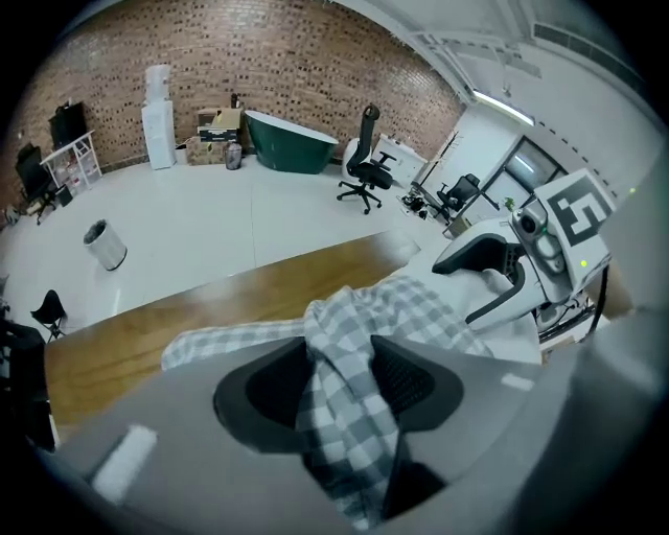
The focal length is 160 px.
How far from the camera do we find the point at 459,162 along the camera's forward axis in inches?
116.37

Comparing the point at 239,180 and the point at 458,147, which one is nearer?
the point at 239,180

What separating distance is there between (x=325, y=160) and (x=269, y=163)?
2.653ft

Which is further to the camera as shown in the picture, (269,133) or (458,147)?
(458,147)

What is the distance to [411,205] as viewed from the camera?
274.7 centimetres

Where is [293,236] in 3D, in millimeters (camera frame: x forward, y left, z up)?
(1330, 391, 222)

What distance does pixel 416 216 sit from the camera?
263.6cm

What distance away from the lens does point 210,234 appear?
3.455 ft

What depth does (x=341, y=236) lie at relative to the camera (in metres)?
1.544

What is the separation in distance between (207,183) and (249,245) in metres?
1.089

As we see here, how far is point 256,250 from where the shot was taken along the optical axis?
3.697 ft

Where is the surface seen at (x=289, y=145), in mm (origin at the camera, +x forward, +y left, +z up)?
(1684, 622, 1467)

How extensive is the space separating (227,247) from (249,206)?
531mm

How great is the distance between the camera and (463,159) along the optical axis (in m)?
2.864

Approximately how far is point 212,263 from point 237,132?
1.806m

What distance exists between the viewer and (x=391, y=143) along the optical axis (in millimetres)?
2533

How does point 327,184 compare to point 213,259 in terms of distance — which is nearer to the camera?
point 213,259
